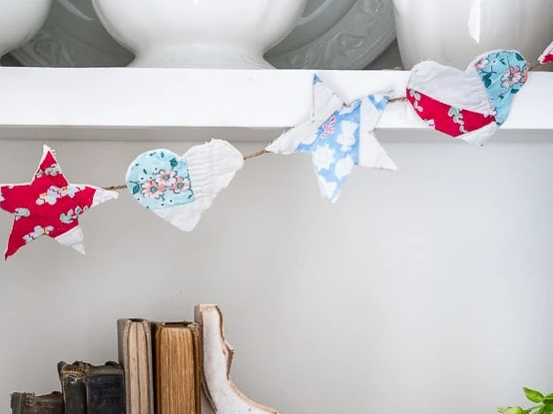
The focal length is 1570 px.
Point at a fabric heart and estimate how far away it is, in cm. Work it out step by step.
Location: (467, 94)
Edge pixels: (412, 108), (526, 79)
Size in pixels = √((526 − 412)² + (108 − 79)²) = 118 px
Actual size ≈ 6.9 cm
Depth = focal length × actual size / size in pixels = 1570 × 6.9 / 118 = 91.8 cm
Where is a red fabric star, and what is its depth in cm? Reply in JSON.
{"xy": [46, 206], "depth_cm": 91.5}
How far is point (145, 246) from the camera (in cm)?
110.4
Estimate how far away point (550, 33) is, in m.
0.95
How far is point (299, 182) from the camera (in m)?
1.11
